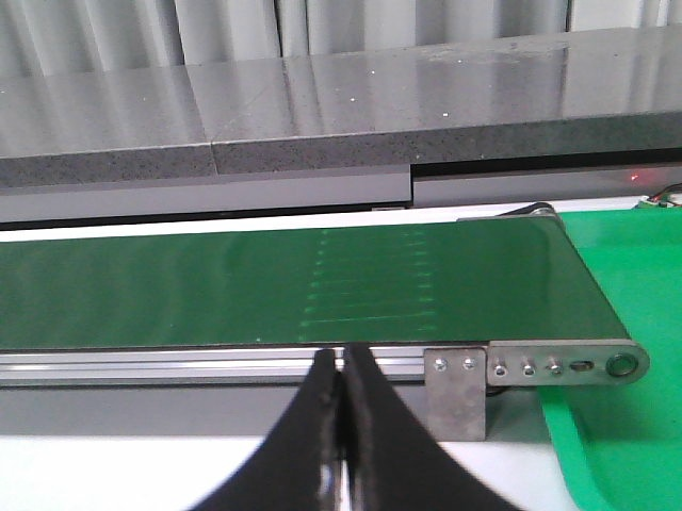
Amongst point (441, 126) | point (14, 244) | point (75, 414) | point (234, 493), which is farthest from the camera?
point (441, 126)

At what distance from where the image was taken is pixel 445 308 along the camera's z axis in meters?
0.318

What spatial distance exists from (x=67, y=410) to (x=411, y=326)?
0.260 metres

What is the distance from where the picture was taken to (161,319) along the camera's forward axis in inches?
13.41

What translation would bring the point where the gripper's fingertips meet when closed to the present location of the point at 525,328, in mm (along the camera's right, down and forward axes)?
(100, 15, 175)

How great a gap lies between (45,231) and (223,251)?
37.8 centimetres

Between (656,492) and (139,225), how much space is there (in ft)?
1.921

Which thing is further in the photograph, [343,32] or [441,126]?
[343,32]

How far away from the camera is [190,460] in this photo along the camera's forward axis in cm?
32.8

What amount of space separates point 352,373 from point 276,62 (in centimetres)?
110.5

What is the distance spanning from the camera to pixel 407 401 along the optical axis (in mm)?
325

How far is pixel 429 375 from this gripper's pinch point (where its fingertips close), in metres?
0.189

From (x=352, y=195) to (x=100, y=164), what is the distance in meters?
0.300

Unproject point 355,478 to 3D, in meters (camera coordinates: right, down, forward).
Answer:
(0.002, 0.039, 0.088)

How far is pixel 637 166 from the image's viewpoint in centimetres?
57.2

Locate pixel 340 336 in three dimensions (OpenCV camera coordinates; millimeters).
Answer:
(-3, 54, 306)

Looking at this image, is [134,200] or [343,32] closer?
[134,200]

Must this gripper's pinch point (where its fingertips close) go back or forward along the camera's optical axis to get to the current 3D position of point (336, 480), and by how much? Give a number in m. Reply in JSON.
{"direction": "back", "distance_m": 0.048}

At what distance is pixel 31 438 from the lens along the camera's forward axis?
0.358 meters

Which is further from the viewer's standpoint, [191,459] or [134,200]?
[134,200]

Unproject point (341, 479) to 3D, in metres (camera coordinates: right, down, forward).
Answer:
(-0.001, 0.040, 0.090)

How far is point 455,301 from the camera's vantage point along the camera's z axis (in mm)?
323

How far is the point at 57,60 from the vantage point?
1221 millimetres

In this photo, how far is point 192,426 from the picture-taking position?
0.353m

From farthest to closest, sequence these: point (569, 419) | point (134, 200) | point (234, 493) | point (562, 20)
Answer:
point (562, 20) > point (134, 200) > point (569, 419) > point (234, 493)

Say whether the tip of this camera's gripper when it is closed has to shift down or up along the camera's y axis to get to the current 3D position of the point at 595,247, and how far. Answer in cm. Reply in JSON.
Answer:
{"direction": "up", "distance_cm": 2.9}

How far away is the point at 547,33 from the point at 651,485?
1.041 m
